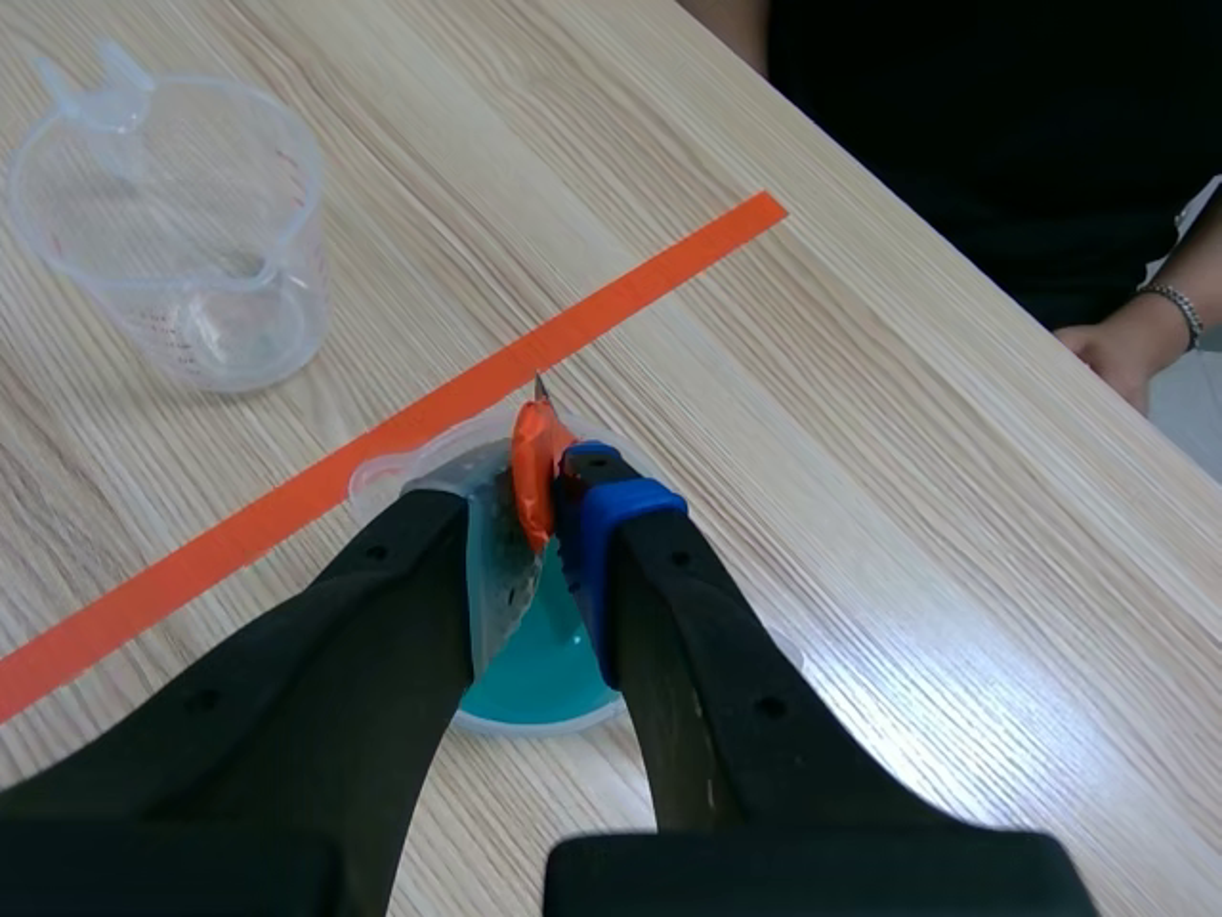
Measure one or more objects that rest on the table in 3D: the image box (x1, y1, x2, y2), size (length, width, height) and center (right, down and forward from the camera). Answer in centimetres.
clear plastic measuring cup: [8, 42, 327, 392], [10.1, 9.5, 8.6], [-15.4, -7.9, 28.7] cm

